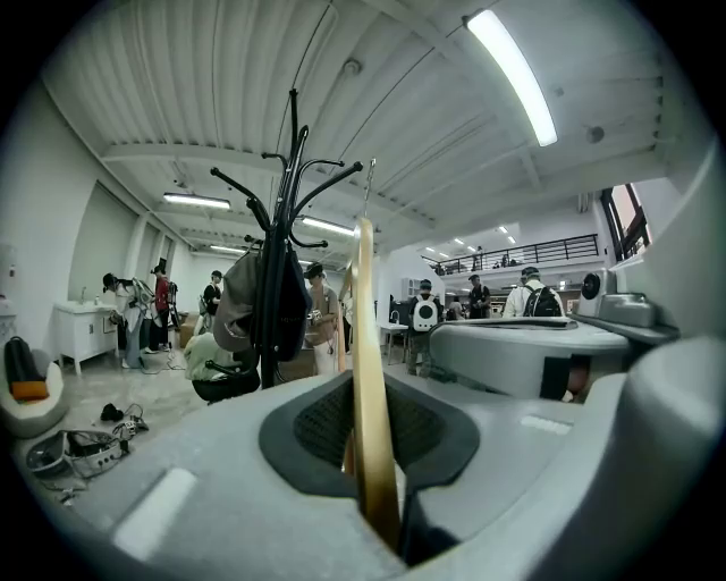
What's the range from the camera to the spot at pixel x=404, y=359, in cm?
363.4 cm
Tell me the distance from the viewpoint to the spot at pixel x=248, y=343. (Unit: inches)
14.7 in
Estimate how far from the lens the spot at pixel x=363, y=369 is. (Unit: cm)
9.5 cm
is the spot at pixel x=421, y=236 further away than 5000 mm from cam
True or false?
false
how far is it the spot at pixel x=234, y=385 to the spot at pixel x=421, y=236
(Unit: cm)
395.3 cm
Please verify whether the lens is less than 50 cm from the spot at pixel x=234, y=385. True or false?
false
